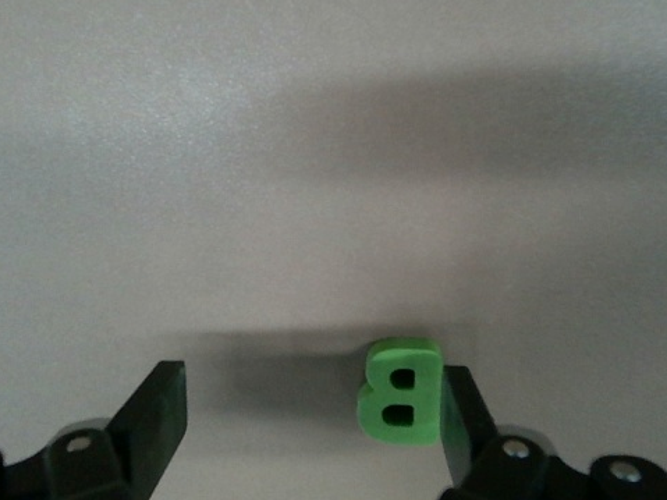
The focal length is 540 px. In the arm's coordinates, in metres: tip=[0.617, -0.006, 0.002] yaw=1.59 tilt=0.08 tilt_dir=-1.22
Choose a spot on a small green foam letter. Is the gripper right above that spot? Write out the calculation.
Small green foam letter: pixel (400, 399)
Going straight down, the gripper lands at: (315, 392)
Gap right in the image ≈ 0.026 m
Gap up in the image ≈ 0.003 m
Image right, in the arm's axes = (cos(yaw), sin(yaw)) = (cos(1.59), sin(1.59)) = (-0.019, 1.000)
Image up, in the arm's axes = (-sin(yaw), cos(yaw)) = (-1.000, -0.019)
Move = gap right * image right + gap up * image up = 0.026 * (-0.019, 1.000) + 0.003 * (-1.000, -0.019) = (-0.003, 0.026) m
New position = tip + move = (0.617, -0.006) + (-0.003, 0.026) = (0.614, 0.020) m
Length of the move = sqrt((-0.003)^2 + 0.026^2) = 0.026 m
Lined up (within 0.02 m)? 0.026 >= 0.02, so no
